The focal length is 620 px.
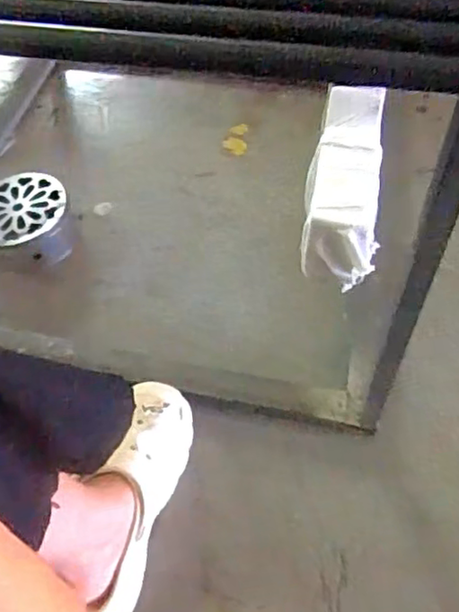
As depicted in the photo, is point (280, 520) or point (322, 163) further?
point (280, 520)

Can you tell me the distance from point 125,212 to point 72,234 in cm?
9.8

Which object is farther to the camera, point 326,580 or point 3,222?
point 3,222

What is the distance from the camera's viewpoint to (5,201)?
86.0 cm

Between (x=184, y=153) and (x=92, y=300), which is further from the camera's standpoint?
(x=184, y=153)

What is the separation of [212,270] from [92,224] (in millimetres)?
199

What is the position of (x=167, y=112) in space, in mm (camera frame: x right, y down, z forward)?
(-109, -340, 1069)

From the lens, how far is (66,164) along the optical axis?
0.98 metres

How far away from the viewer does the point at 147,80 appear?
1.10 m

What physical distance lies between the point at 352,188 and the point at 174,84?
3.128 ft

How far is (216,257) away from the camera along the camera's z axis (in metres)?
0.86

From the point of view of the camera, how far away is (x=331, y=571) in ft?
2.09

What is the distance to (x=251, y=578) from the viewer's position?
0.64m

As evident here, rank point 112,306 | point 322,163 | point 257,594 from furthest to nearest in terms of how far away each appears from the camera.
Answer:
point 112,306 > point 257,594 > point 322,163

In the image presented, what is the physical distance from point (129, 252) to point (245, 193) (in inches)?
7.76

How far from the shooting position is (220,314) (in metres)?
0.83

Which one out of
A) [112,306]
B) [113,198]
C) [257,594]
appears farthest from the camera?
[113,198]

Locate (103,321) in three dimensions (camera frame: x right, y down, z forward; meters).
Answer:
(-0.170, 0.020, 0.834)

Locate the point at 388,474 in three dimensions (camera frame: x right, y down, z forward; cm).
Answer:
(17.5, 18.6, 68.8)

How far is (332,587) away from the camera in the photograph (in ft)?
2.06

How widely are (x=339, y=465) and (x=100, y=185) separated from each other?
1.816ft

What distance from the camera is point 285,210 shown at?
0.88 m

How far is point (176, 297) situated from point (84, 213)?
0.665 ft
